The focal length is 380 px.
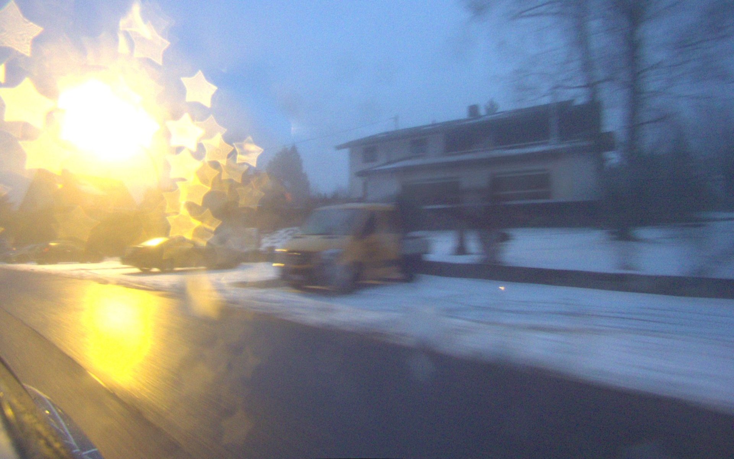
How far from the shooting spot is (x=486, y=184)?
11.7 metres

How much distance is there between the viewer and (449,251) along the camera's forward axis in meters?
15.4

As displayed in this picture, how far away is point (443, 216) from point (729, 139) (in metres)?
17.0

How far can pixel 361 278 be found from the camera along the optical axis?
9.34 metres

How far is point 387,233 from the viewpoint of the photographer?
1040 centimetres

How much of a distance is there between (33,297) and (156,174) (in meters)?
17.0

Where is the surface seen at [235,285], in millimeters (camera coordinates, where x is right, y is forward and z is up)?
(-3635, 11034, -1619)

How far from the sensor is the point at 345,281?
874 cm

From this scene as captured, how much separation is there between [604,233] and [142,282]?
17.8 metres

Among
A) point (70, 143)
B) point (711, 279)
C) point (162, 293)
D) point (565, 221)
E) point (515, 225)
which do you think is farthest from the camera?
point (565, 221)

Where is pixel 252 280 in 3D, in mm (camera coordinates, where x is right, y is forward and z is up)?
(-3502, 12334, -1630)

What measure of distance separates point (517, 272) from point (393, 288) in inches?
150

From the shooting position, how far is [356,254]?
9152 mm

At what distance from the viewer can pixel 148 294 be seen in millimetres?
9807

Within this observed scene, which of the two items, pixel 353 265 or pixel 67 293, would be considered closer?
pixel 353 265

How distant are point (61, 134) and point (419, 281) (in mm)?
10424

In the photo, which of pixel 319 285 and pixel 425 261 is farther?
pixel 425 261

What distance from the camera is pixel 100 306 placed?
8081 mm

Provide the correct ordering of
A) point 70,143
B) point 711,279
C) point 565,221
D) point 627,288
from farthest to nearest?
point 565,221 > point 627,288 > point 711,279 > point 70,143

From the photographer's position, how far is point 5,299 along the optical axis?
9.32 m

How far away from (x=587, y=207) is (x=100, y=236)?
33682 mm

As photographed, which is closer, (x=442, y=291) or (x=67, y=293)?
(x=442, y=291)

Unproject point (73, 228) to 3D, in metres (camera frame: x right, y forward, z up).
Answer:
(-27.11, 36.01, 0.02)
